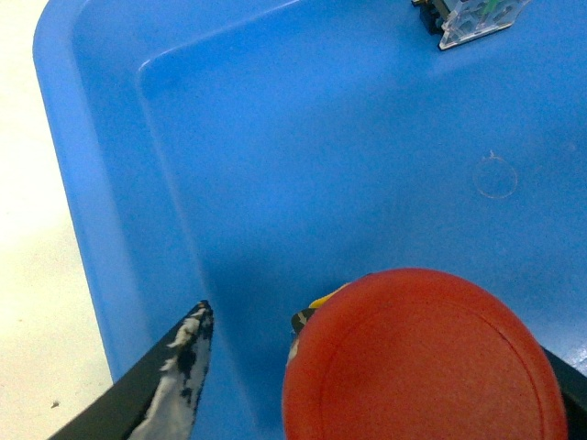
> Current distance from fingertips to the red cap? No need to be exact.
5 cm
